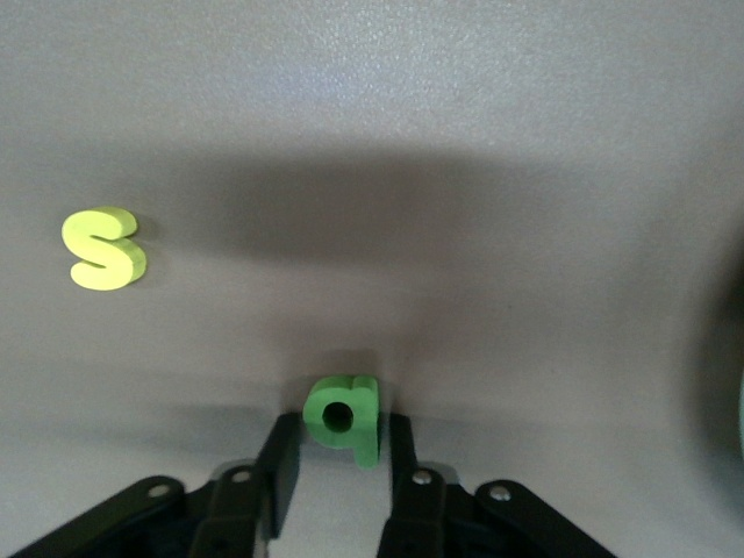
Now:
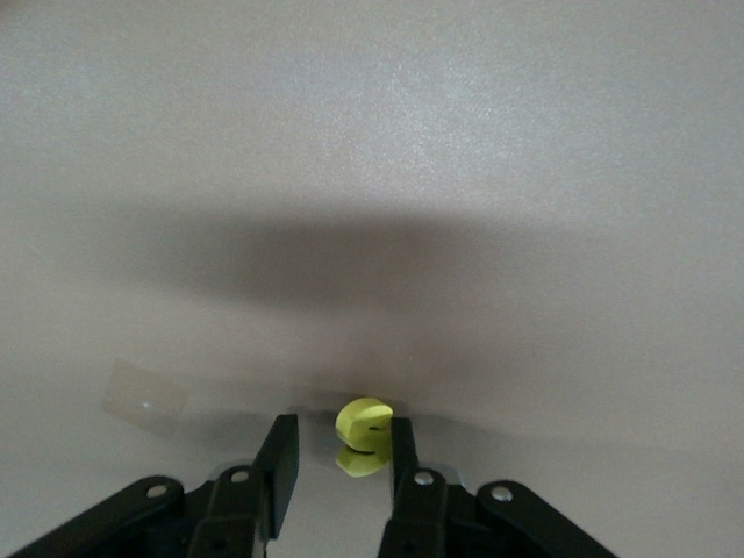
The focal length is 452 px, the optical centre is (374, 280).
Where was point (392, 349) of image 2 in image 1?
[130, 142]
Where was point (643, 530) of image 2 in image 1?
[454, 350]
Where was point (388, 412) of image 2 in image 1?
moved
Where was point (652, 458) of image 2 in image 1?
[455, 262]
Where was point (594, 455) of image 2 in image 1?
[387, 262]
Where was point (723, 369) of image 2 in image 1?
[527, 141]
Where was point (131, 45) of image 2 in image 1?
out of view
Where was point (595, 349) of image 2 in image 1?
[370, 125]
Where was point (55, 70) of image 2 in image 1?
out of view
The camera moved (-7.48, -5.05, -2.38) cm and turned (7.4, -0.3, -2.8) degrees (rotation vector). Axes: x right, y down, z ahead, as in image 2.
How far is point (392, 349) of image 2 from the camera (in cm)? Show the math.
In image 1: (130, 142)
Lens distortion: small
Corrected for the turn = (130, 142) rotated by (-7.4, 0.3, 2.8) degrees = (146, 193)
Parallax in x = 146 − 392 = -246 px
Pixels from centre = 146 − 374 = -228 px
Depth = (focal length × move right − pixels from centre × move ahead) ÷ parallax = (452 × (-7.48) − (-228) × (-2.38)) ÷ (-246) = (-3380.96 − 542.64) ÷ (-246) = -3923.6 ÷ (-246) = 15.9 cm
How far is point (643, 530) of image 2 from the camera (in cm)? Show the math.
In image 1: (454, 350)
Lens distortion: small
Corrected for the turn = (454, 350) rotated by (-7.4, 0.3, 2.8) degrees = (454, 415)
Parallax in x = 454 − 643 = -189 px
Pixels from centre = 454 − 374 = 80 px
Depth = (focal length × move right − pixels from centre × move ahead) ÷ parallax = (452 × (-7.48) − 80 × (-2.38)) ÷ (-189) = (-3380.96 − (-190.4)) ÷ (-189) = -3190.56 ÷ (-189) = 16.9 cm
